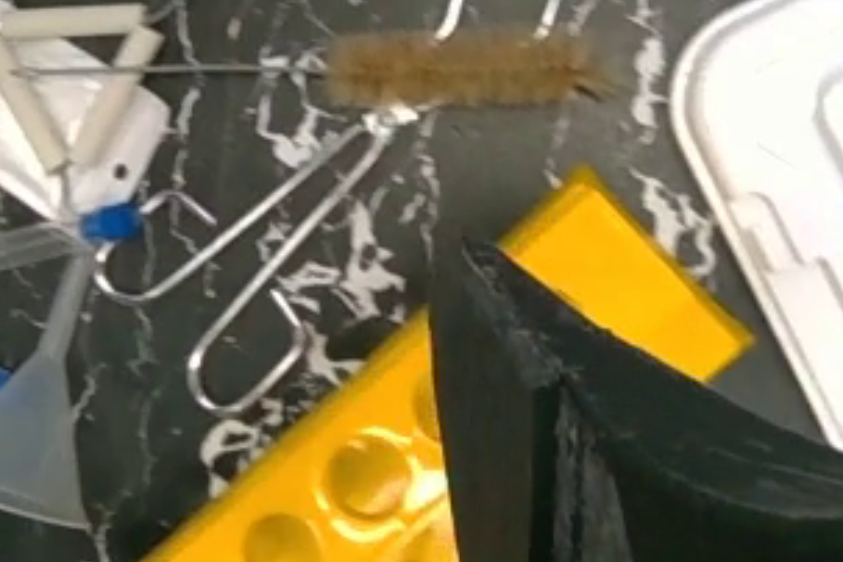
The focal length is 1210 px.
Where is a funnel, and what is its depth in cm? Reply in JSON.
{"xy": [20, 471], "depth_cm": 43.4}
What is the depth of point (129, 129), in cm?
43.3
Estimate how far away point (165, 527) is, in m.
0.434
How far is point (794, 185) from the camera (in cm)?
37.7
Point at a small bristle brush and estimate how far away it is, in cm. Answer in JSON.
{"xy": [485, 68], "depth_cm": 39.3}
